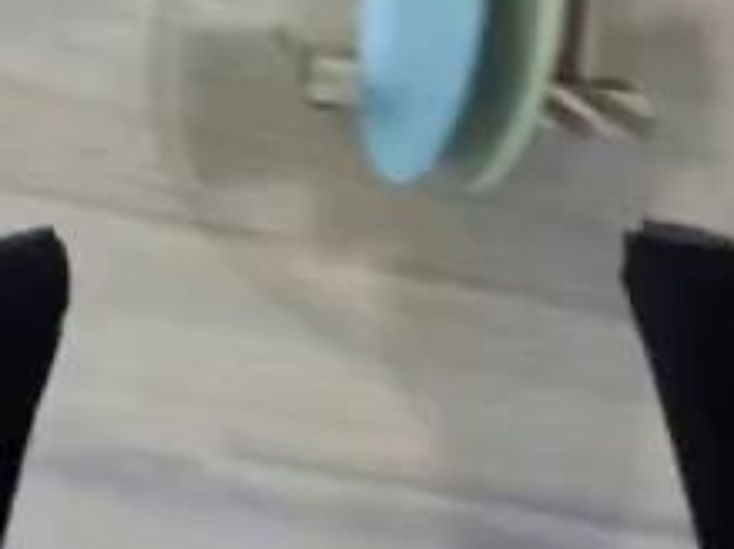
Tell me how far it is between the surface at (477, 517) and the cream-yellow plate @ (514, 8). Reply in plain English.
Straight-line distance, the surface at (477, 517) to the cream-yellow plate @ (514, 8): 238 millimeters.

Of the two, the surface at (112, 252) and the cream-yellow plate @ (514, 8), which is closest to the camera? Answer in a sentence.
Between the surface at (112, 252) and the cream-yellow plate @ (514, 8), the one more in the foreground is the cream-yellow plate @ (514, 8).

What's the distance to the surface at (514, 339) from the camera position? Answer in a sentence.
From where the picture was taken, the surface at (514, 339) is about 500 millimeters away.

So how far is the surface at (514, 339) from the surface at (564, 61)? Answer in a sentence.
The surface at (564, 61) lies at a distance from the surface at (514, 339) of about 114 millimeters.

